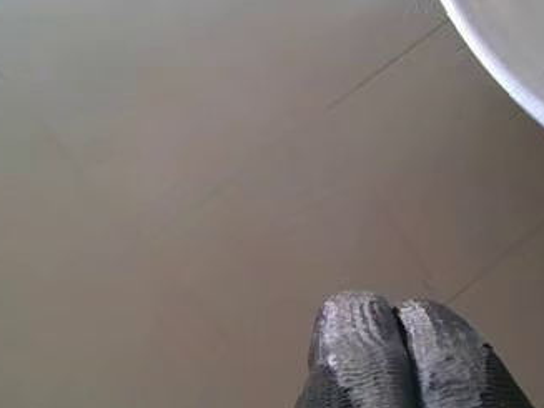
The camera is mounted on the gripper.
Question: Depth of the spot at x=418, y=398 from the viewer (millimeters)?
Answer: 68 mm

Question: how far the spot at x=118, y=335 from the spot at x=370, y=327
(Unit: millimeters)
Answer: 549 mm

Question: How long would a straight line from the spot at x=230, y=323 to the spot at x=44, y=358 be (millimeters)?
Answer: 159 mm

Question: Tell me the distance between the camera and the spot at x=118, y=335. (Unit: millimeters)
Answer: 599 mm

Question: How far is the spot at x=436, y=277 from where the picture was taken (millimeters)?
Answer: 690 mm

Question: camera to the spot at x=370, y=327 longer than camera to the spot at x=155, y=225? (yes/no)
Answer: no

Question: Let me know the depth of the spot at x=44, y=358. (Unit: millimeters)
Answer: 587 mm

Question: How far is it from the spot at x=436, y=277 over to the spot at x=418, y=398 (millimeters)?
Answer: 644 mm

